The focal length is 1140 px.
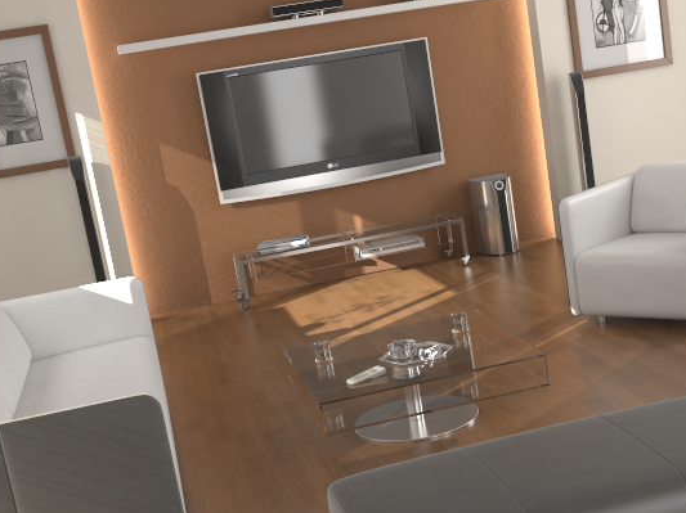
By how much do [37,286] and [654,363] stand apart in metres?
4.18

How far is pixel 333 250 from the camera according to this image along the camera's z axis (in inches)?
317

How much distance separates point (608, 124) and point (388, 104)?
158 cm

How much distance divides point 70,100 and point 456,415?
3809 millimetres

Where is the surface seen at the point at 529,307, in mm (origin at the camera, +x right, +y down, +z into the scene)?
(1044, 288, 6338)

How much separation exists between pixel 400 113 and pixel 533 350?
3.77 metres

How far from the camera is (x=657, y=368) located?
489cm

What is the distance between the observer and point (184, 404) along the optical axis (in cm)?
558

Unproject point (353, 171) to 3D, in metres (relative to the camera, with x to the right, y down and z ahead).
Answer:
(0.07, -0.59, 7.93)

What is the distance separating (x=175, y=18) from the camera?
7640 mm

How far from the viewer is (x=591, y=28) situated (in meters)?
7.93

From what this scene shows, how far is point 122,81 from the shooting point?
763 cm

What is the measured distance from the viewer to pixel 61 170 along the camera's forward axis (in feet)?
24.3

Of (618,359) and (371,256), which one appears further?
(371,256)

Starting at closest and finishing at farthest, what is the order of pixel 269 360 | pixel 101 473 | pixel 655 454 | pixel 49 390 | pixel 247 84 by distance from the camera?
pixel 655 454 < pixel 101 473 < pixel 49 390 < pixel 269 360 < pixel 247 84

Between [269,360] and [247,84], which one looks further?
[247,84]

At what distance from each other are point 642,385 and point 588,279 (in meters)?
1.04

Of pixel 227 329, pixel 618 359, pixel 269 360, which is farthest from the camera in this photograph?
pixel 227 329

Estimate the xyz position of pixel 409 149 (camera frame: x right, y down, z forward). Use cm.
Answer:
(47, -74, 797)

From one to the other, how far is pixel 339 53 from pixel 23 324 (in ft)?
10.7

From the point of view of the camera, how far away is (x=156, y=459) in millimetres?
3383

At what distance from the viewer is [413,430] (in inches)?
181

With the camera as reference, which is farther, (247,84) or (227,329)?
(247,84)
